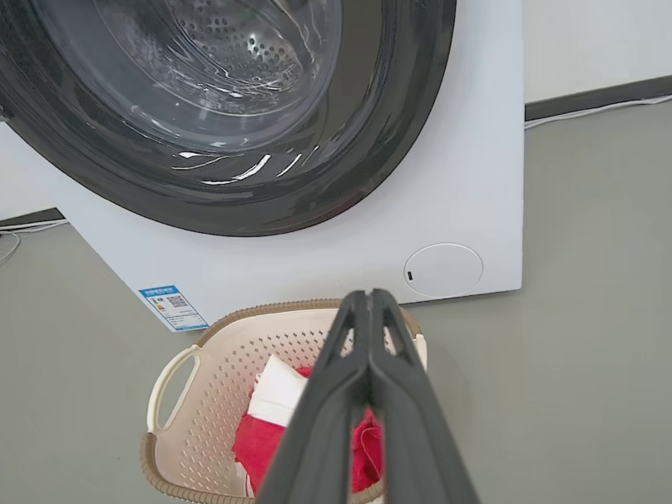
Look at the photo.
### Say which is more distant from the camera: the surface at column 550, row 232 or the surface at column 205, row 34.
surface at column 550, row 232

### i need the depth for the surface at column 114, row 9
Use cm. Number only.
45.0

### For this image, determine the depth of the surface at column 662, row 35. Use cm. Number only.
94.2

